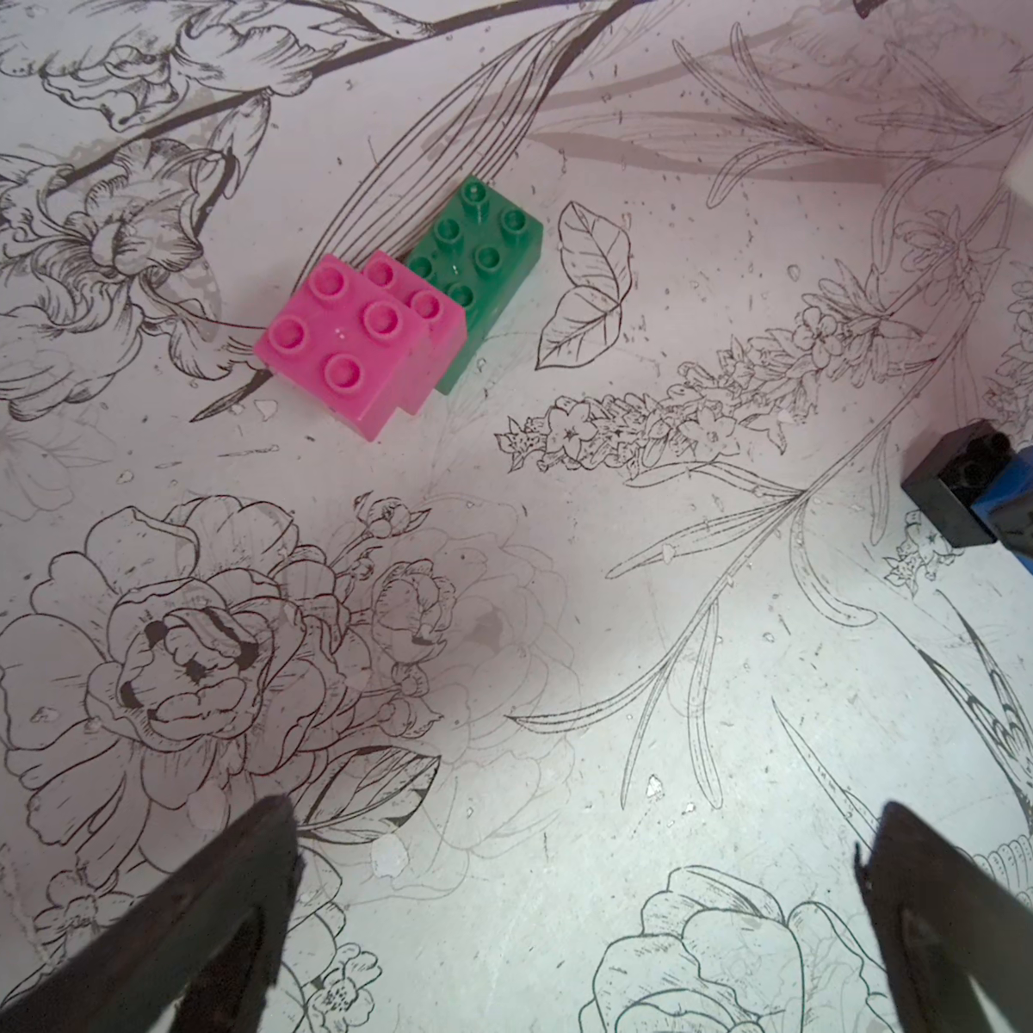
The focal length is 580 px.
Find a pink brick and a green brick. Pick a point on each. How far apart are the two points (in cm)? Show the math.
Pink brick: at (345, 342), depth: about 14.8 cm
Green brick: at (477, 252), depth: about 19.4 cm
Gap in the image plane: about 4.7 cm
Depth gap = 19.4 - 14.8 = 4.6 cm
Straight-line distance = sqrt(gap in the image plane^2 + depth gap^2) = sqrt(4.7^2 + 4.6^2) = 6.6 cm
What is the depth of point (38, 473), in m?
0.187
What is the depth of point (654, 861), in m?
0.194
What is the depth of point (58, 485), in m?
0.187
